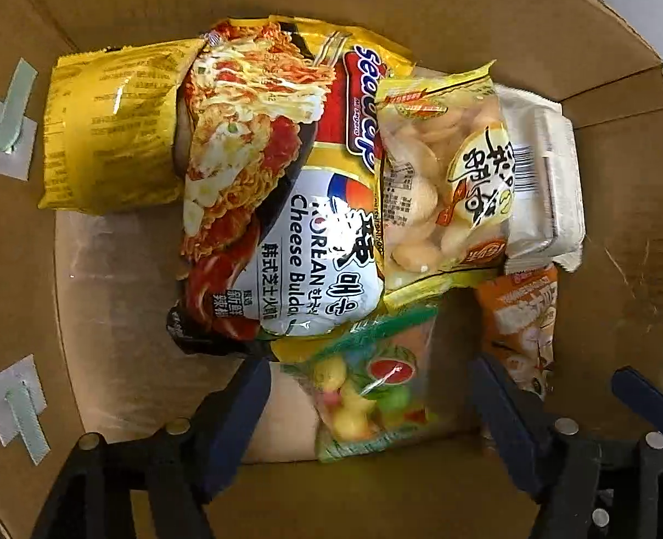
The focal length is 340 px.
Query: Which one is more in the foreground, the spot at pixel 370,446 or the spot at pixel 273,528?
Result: The spot at pixel 273,528 is nearer.
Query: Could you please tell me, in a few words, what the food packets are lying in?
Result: A cardboard box
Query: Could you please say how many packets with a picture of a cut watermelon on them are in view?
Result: There is one packet with a picture of a cut watermelon.
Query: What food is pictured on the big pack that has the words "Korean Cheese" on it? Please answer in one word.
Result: Noodles
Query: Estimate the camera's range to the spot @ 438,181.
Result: Maybe 140 mm.
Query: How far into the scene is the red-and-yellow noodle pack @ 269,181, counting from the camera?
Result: It's 119 mm away.
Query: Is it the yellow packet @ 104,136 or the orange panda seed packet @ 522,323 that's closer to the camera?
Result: The yellow packet sits closer.
